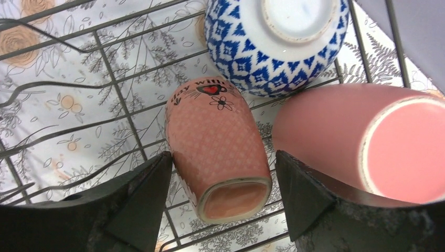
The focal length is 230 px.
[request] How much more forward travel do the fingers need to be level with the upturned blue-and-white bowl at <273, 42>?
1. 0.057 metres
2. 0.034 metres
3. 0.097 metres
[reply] 1
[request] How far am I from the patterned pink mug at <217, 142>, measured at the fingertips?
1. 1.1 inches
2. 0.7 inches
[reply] 1
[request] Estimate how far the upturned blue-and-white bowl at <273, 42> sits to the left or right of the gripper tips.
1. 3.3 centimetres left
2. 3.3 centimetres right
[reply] 2
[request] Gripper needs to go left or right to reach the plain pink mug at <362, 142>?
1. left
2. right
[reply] 2
